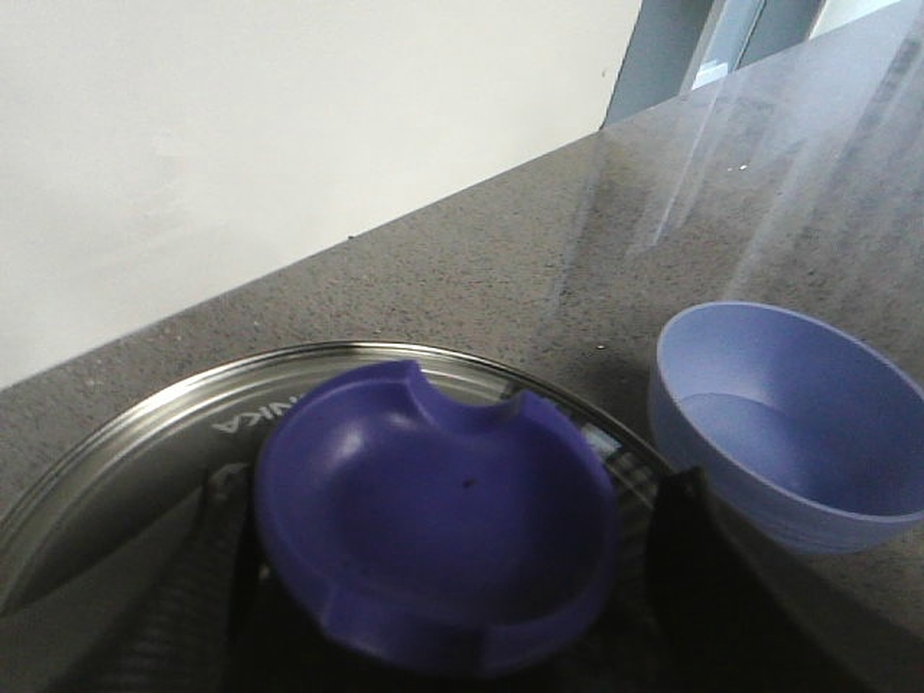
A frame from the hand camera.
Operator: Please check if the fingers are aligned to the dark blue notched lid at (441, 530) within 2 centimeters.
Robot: Yes
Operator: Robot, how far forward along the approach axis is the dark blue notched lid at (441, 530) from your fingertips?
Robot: 0.7 centimeters
